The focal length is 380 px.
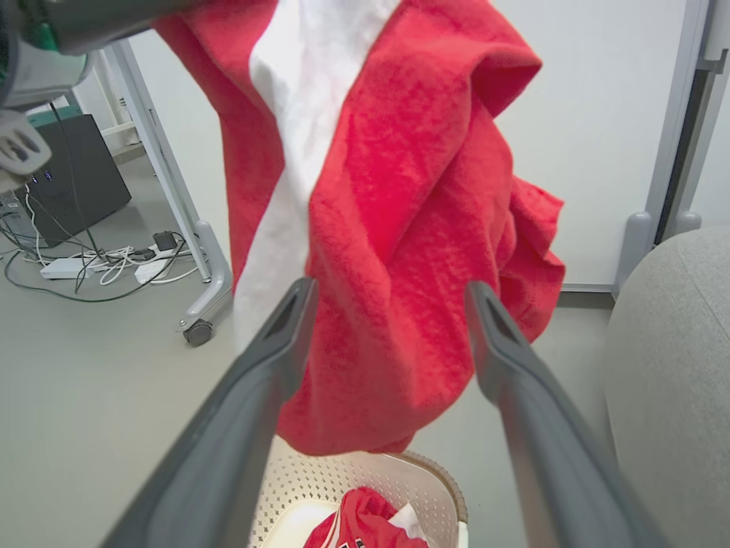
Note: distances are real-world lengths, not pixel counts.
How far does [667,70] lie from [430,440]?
68.2 centimetres

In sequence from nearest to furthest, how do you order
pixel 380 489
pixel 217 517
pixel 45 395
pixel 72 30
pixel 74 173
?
pixel 217 517
pixel 72 30
pixel 380 489
pixel 45 395
pixel 74 173

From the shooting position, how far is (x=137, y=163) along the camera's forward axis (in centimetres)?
279.3

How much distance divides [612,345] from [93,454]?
890mm

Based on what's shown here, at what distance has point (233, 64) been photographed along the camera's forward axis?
10.4 centimetres

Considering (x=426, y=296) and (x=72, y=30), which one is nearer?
(x=72, y=30)

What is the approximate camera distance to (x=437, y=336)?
5.25 inches

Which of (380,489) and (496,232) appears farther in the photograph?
(380,489)

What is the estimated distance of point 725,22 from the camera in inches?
17.78

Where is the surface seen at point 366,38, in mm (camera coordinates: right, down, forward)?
(0, -73, 114)

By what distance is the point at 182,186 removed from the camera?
2.957 ft

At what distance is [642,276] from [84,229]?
2.155 metres

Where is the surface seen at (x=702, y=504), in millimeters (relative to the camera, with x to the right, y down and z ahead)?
(231, 159, 227)

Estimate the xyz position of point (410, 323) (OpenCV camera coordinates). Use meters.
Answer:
(0.016, 0.017, 0.130)

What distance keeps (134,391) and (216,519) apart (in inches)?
36.70

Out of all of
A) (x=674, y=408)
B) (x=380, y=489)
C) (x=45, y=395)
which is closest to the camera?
(x=674, y=408)

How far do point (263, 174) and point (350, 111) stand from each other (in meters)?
0.038

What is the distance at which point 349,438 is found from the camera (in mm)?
155

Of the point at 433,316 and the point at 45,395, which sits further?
the point at 45,395

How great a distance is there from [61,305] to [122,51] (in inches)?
33.67

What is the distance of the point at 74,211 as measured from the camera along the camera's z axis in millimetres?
1748

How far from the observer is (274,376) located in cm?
7.9

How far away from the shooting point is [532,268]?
0.164 m
